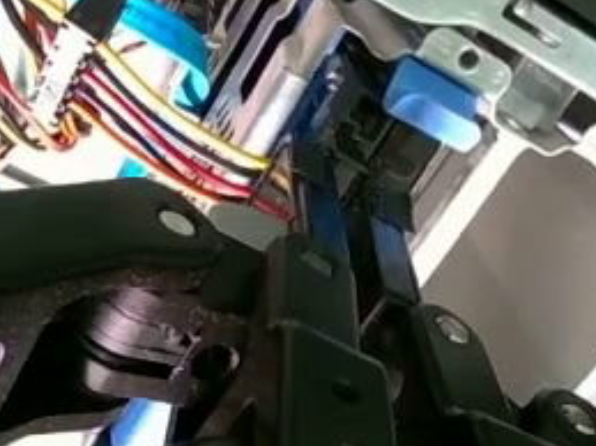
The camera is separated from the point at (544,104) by 162 millimetres.
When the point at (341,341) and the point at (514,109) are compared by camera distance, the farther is the point at (514,109).
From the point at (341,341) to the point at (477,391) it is 21 millimetres.
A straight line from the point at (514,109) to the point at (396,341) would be 52 millimetres long.
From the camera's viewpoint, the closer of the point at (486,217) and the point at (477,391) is the point at (477,391).
